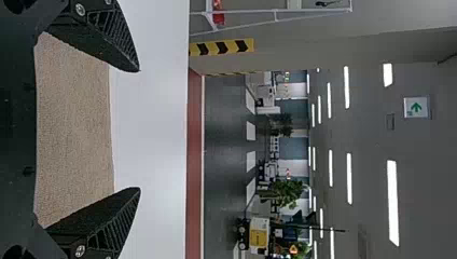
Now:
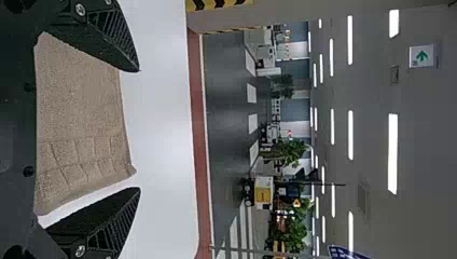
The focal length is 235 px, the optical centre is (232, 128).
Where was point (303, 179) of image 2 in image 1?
[300, 222]
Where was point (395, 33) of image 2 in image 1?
[389, 84]
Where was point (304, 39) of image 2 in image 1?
[303, 80]
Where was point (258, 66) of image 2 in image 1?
[257, 104]
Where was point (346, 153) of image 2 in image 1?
[345, 197]
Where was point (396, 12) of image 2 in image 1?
[389, 65]
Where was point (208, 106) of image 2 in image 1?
[206, 144]
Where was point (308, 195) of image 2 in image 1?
[306, 239]
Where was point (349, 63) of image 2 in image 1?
[346, 107]
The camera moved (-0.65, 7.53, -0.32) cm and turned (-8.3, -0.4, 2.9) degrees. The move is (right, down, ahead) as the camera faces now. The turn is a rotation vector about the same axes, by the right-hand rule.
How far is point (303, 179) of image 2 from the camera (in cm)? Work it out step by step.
Same point in image 1: (300, 222)
Lens distortion: small
With the camera's turn undone = (300, 222) rotated by (8.3, 0.4, -2.9) degrees = (302, 181)
Disparity in y = 181 - 179 = 2 px, too small to triangulate
Depth ~ 638.8 cm
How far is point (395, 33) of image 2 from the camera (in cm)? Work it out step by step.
Same point in image 1: (389, 84)
Lens distortion: small
With the camera's turn undone = (389, 84) rotated by (8.3, 0.4, -2.9) degrees = (395, 39)
Disparity in y = 39 - 33 = 6 px, too small to triangulate
Depth ~ 343.9 cm
